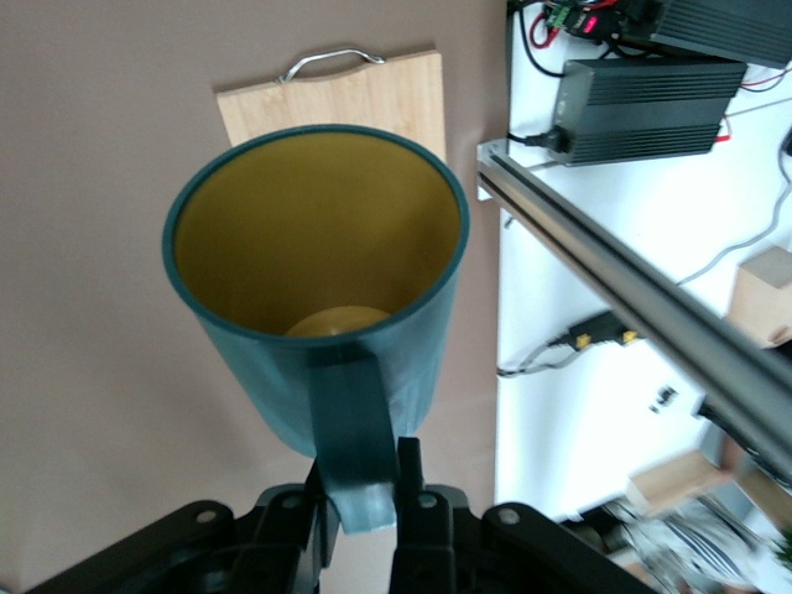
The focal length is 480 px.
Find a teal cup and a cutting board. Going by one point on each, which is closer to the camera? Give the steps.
Teal cup: at (314, 241), depth ≈ 18.3 cm
Cutting board: at (394, 95), depth ≈ 52.0 cm
Depths: 18.3 < 52.0
Closer to the camera: teal cup
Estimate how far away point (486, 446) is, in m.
1.056
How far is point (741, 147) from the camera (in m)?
0.775
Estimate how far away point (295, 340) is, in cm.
10.9
